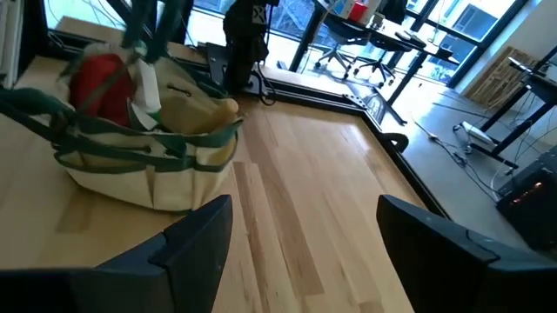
Moving straight along its axis, the tool tip reaches the level of the bag located at (x=149, y=149) after 16 cm.
With respect to the gripper tips, the lateral displacement of the bag located at (x=149, y=149) is 14 cm to the left.
